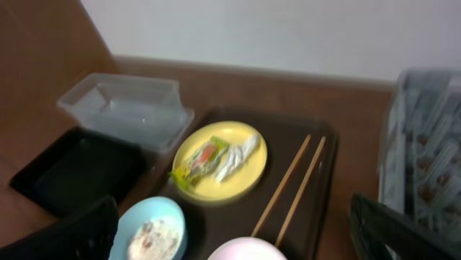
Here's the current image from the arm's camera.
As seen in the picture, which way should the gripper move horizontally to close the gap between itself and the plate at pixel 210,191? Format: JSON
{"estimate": "left"}

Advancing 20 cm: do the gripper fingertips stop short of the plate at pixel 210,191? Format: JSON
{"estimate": true}

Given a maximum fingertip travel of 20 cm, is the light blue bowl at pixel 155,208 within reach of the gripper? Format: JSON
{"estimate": false}

